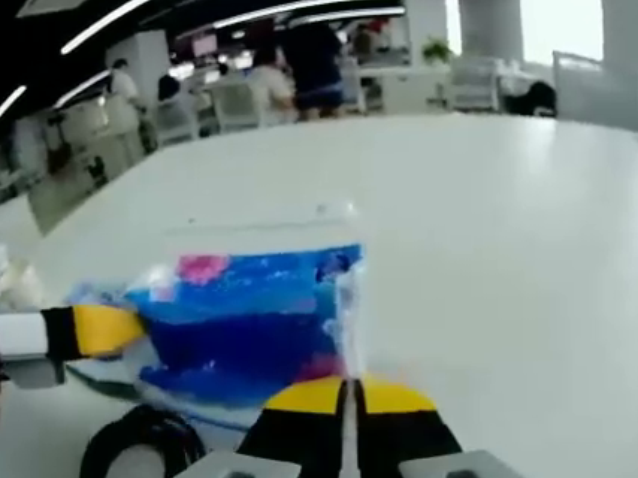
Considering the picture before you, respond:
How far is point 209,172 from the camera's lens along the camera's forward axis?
0.64 metres

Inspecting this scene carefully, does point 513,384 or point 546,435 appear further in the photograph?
point 513,384

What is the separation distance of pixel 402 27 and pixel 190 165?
5.31 metres

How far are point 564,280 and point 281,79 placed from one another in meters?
2.55

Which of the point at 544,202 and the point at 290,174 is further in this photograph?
the point at 290,174

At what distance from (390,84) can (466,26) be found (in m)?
3.55

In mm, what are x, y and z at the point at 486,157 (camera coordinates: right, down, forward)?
(293, -145, 493)

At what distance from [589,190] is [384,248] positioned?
354 mm

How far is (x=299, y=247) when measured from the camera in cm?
34.5

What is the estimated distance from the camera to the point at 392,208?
387 mm

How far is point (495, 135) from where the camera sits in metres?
0.60

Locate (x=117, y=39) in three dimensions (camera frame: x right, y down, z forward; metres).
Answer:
(-3.575, -3.401, 3.835)

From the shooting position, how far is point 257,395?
0.14m

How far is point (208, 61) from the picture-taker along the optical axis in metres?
2.99

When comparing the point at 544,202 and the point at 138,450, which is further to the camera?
the point at 544,202

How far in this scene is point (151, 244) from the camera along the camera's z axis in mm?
412

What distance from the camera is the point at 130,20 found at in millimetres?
3708

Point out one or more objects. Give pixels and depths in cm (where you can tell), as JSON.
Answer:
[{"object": "coiled black cable", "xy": [127, 450]}, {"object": "packet", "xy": [242, 317], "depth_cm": 14.1}]
